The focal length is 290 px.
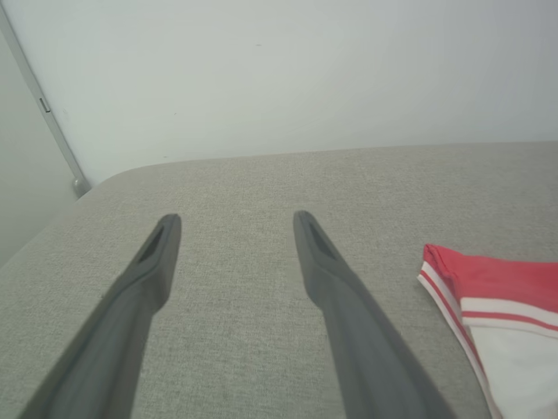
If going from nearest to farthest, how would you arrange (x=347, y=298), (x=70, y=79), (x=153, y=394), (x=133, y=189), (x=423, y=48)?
(x=347, y=298), (x=153, y=394), (x=133, y=189), (x=423, y=48), (x=70, y=79)

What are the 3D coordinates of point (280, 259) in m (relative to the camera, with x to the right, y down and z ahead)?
(0.001, 0.047, 0.268)

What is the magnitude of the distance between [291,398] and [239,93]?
59.0cm

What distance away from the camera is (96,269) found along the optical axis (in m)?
0.279

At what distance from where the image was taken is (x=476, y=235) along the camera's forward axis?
0.890 feet

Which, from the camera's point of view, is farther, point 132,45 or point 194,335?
point 132,45

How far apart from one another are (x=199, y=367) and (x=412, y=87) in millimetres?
620

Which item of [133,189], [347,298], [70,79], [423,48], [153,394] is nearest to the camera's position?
[347,298]

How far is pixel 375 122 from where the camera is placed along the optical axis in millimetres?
630

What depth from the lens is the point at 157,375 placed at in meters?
0.191

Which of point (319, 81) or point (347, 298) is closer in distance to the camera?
point (347, 298)

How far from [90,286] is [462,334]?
0.314 m

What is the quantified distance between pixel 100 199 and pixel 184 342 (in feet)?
1.052

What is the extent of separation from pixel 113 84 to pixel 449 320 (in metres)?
0.770

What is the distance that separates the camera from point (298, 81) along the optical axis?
1.955 ft

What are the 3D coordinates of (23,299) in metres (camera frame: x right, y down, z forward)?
(-0.257, 0.092, 0.257)

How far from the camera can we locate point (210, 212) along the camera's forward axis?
13.48 inches

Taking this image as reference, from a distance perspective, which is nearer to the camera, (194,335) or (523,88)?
(194,335)

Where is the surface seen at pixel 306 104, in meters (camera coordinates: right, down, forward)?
(0.059, -0.231, 0.621)

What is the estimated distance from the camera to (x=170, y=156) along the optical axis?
0.731m

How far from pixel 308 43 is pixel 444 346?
0.554 metres

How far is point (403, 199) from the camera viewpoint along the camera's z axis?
1.076 feet

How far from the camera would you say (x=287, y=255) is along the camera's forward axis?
27.1 cm
